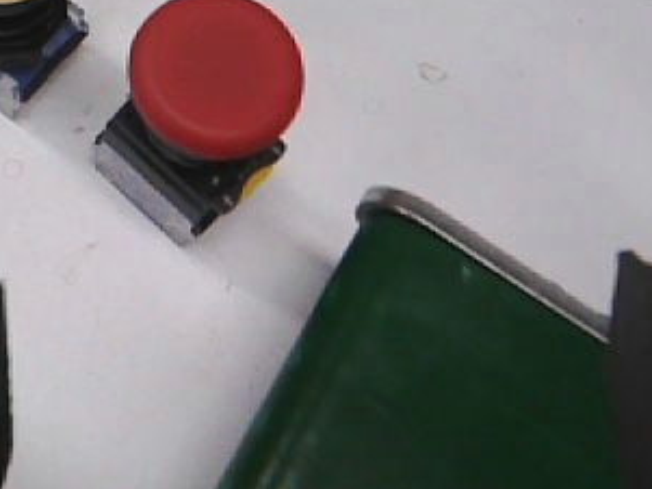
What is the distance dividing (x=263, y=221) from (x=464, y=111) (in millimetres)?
74

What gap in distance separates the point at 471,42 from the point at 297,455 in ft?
0.53

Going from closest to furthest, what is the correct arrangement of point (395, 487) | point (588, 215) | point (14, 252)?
point (395, 487), point (14, 252), point (588, 215)

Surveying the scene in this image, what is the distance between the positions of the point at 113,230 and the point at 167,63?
0.08 m

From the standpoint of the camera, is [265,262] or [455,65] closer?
[265,262]

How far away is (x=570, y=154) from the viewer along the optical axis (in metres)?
0.33

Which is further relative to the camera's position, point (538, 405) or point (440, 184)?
point (440, 184)

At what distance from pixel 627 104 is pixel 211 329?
153 mm

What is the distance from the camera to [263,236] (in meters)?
0.29

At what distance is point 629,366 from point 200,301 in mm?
177

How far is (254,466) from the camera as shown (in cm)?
21.6

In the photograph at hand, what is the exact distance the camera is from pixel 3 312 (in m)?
0.12

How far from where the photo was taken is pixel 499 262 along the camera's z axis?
23.5 cm

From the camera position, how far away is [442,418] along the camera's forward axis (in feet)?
0.74

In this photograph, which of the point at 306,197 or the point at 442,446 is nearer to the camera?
the point at 442,446

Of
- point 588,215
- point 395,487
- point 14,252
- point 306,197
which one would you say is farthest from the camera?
point 588,215

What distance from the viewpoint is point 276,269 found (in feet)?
0.96

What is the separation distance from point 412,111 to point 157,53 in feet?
0.38

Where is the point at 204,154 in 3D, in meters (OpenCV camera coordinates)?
(-0.025, -0.019, 0.222)

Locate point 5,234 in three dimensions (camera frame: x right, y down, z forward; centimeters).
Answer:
(-8.3, -0.3, 27.7)

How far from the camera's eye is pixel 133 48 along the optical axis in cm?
22.2

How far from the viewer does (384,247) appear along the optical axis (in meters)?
0.23

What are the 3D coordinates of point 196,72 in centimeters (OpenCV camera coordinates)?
(-2.7, -3.6, 22.1)
